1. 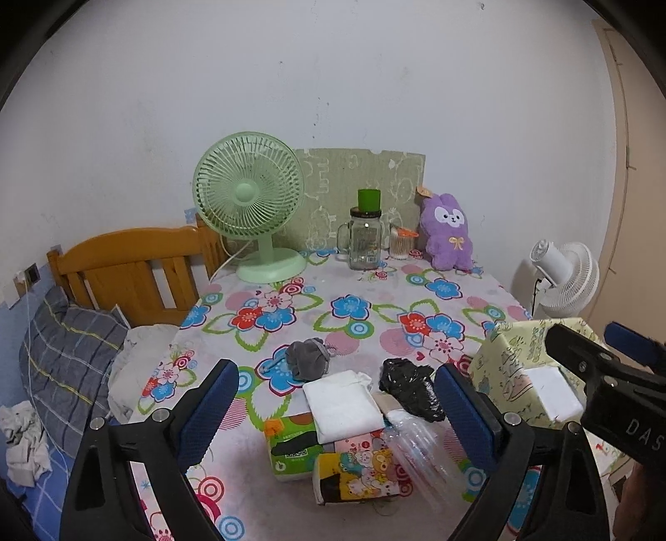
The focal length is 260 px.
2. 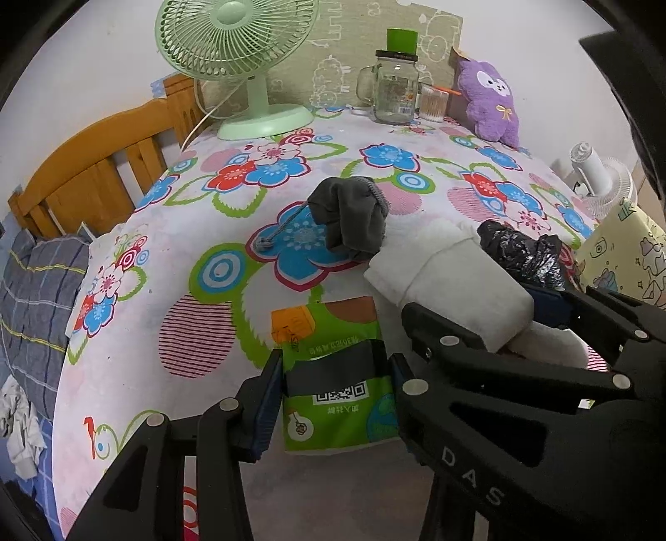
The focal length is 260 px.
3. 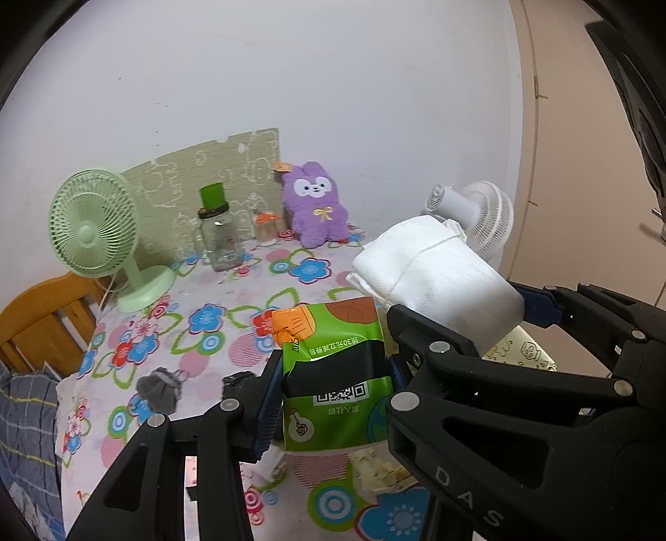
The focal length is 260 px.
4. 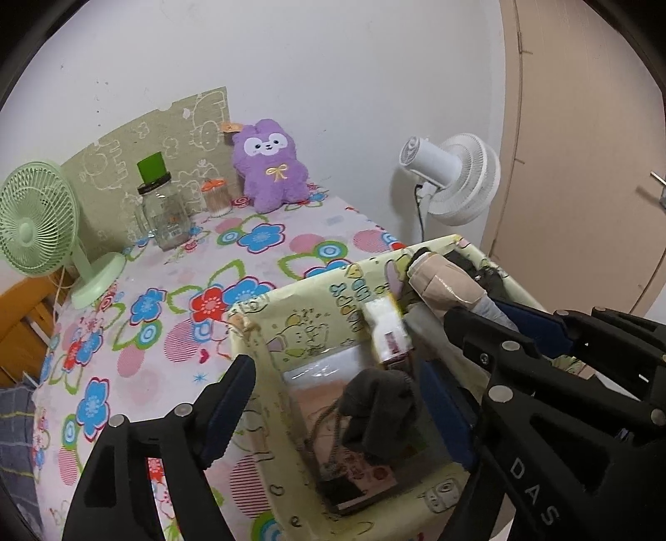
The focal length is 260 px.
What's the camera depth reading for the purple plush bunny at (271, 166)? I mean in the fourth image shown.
Looks like 17.6 inches.
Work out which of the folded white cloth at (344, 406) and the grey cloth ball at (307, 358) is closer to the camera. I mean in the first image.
The folded white cloth, it seems.
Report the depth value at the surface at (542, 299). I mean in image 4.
Estimated at 35.8 inches.
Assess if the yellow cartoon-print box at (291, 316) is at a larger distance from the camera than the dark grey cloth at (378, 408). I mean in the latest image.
Yes
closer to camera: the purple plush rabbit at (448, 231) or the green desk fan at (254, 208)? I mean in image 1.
Going with the green desk fan.
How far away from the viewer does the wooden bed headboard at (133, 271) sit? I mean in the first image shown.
It's roughly 26.1 inches from the lens.
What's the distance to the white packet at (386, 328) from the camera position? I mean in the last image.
Maybe 6.2 inches.
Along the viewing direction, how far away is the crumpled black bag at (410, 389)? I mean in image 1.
Maybe 11.1 inches.
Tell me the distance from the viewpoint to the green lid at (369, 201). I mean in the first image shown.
That's 20.9 inches.
